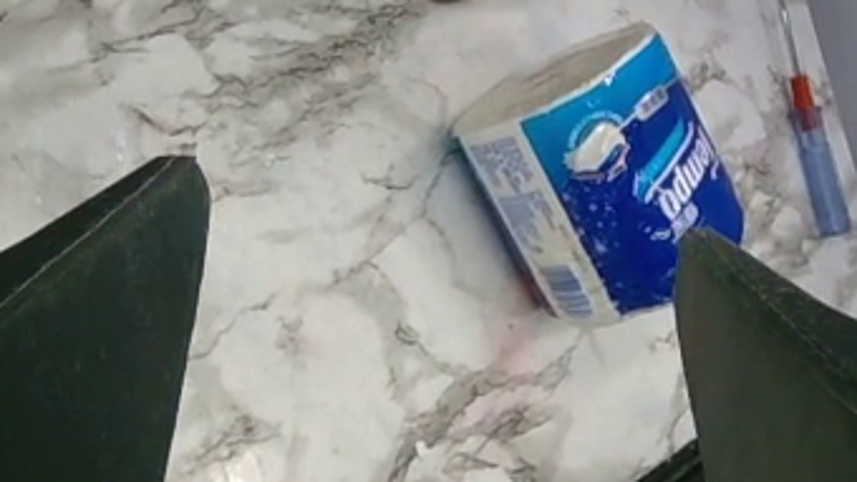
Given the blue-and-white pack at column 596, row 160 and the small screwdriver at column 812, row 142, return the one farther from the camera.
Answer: small screwdriver
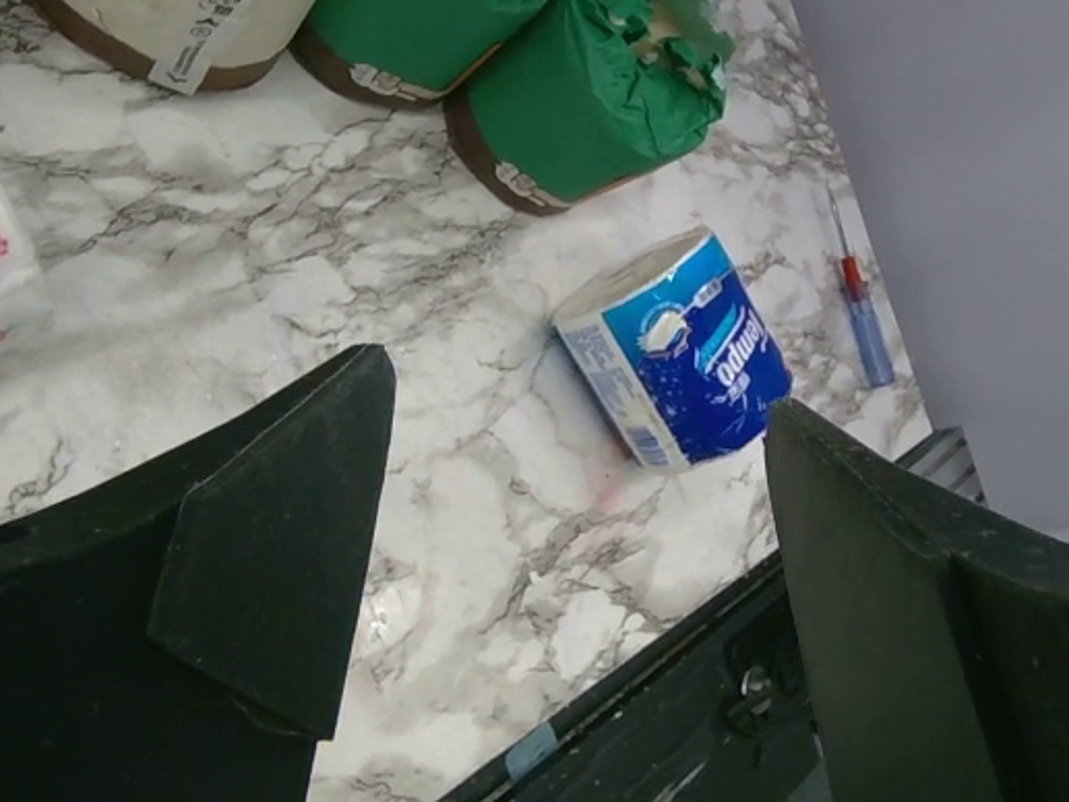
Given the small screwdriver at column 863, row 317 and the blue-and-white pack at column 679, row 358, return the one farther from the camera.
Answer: small screwdriver
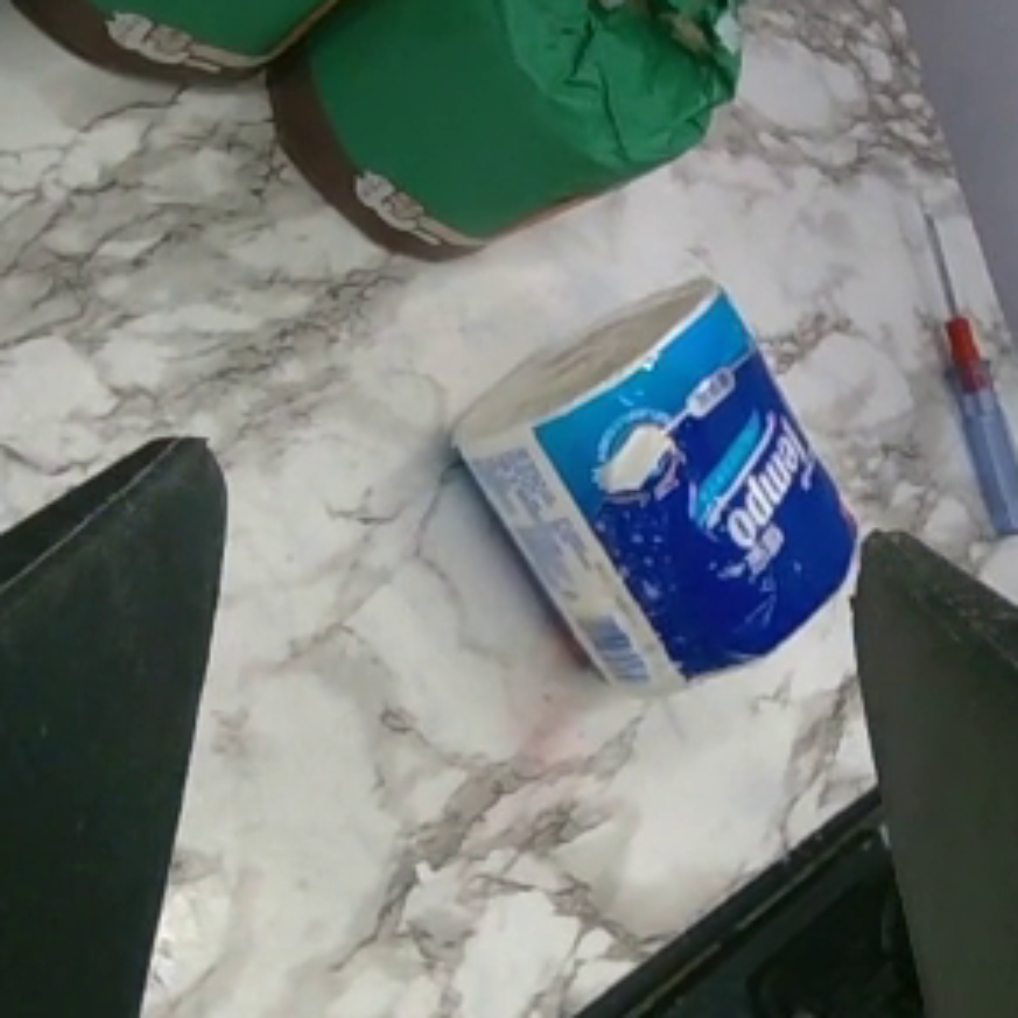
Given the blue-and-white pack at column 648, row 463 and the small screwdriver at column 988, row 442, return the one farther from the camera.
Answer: small screwdriver
